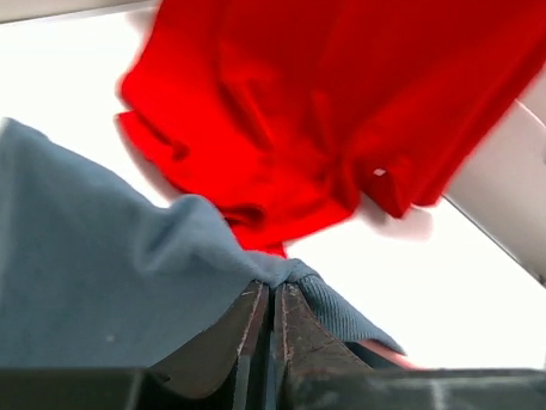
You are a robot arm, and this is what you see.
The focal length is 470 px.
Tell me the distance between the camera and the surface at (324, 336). 9.4 cm
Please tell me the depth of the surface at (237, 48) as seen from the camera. 59.5 cm
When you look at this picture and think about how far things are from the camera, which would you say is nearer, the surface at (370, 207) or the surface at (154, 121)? the surface at (154, 121)
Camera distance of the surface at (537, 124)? 61.6 cm
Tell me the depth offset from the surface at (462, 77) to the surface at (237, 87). 9.9 cm
